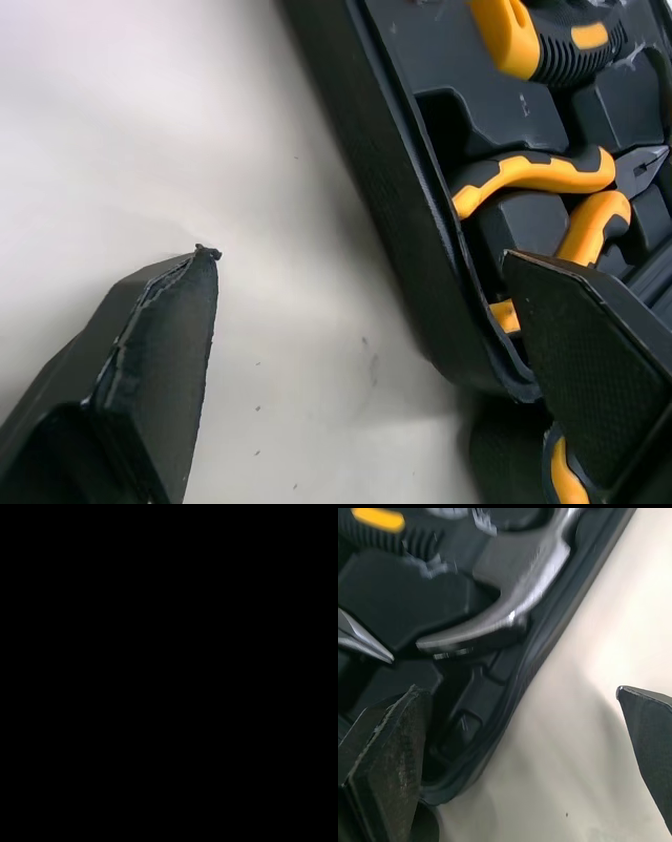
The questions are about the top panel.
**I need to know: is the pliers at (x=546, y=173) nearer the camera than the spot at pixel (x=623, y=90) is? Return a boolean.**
true

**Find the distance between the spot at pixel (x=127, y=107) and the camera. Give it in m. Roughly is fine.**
Estimated at 0.10 m.

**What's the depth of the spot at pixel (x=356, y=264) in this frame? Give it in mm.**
I'd say 115 mm.

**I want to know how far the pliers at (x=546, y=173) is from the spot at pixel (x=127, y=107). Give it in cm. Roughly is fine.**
Approximately 12 cm.

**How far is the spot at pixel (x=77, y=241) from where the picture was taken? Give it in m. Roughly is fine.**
About 0.09 m from the camera.

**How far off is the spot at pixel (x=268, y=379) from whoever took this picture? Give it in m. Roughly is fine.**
0.10 m.

